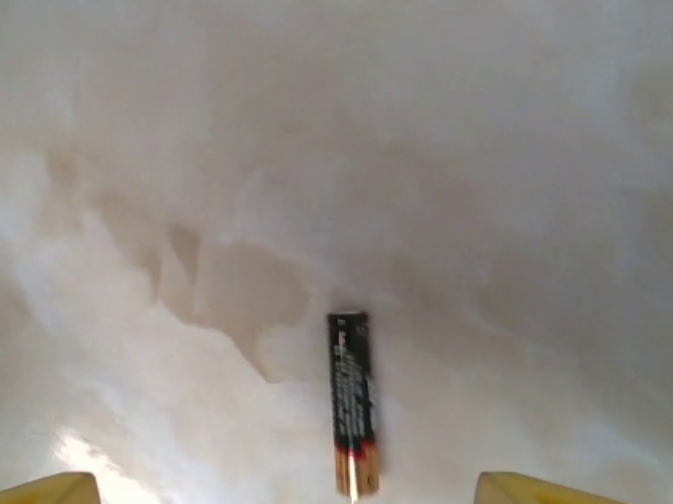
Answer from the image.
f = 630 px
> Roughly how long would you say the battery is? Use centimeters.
around 4.6 cm
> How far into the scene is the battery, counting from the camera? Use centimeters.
around 15.3 cm
